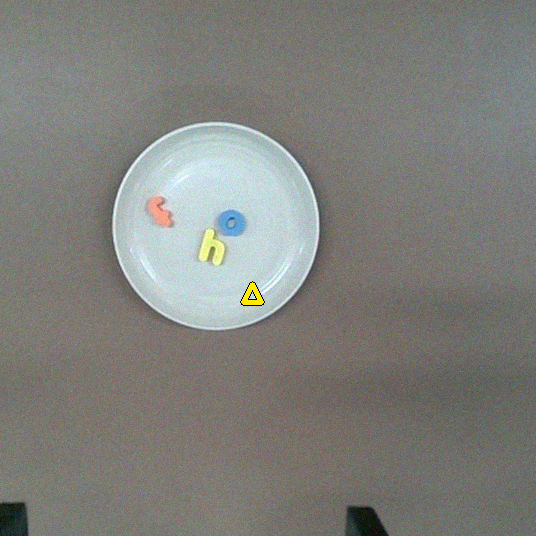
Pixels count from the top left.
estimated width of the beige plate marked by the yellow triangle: 200mm.
